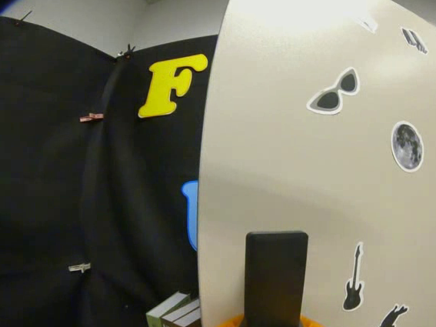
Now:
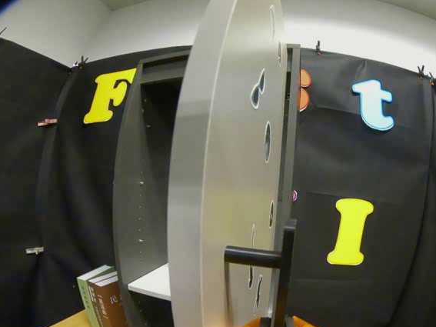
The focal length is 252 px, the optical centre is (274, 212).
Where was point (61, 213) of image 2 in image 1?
[113, 224]
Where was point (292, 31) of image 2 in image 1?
[373, 21]
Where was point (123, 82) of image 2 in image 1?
[186, 70]
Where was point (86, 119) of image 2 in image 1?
[141, 113]
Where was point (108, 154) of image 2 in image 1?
[172, 154]
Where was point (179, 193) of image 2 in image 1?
moved
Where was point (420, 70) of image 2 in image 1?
out of view
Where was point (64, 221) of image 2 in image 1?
[118, 233]
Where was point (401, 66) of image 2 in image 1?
out of view
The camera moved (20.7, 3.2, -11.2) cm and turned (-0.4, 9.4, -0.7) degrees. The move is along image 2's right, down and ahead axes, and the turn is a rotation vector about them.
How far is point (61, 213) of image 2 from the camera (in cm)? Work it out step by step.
Same point in image 1: (113, 224)
Lens distortion: too large to triangulate
Depth ≈ 78.8 cm
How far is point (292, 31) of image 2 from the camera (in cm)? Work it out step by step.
Same point in image 1: (373, 21)
Lens distortion: too large to triangulate
Depth ≈ 78.5 cm
